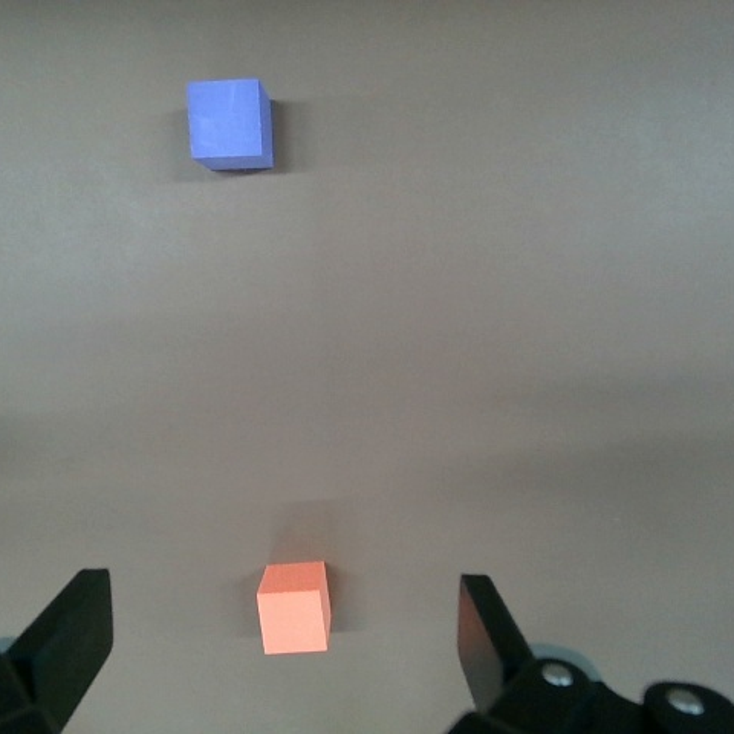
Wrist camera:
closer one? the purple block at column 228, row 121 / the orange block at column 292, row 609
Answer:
The purple block is closest.
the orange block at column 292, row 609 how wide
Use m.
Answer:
About 0.070 metres.
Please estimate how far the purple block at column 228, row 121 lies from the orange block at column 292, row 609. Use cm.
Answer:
Around 43.7 centimetres.
